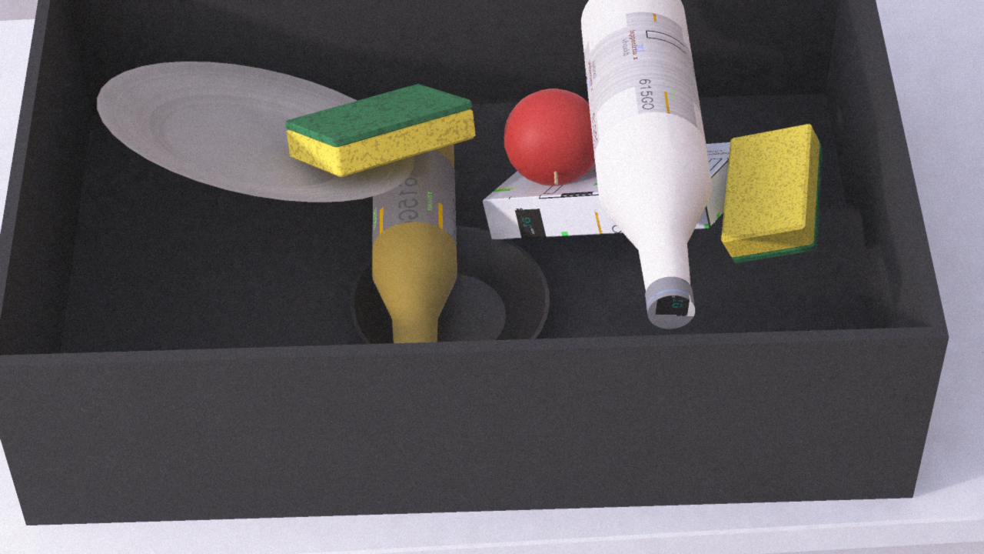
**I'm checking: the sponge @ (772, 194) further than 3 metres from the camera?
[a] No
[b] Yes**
[a]

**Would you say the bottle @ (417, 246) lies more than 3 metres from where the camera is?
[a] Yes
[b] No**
[b]

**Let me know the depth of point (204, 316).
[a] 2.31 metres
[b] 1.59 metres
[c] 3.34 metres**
[b]

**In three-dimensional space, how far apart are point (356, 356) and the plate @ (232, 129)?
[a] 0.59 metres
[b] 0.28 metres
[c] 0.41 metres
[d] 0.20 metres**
[b]

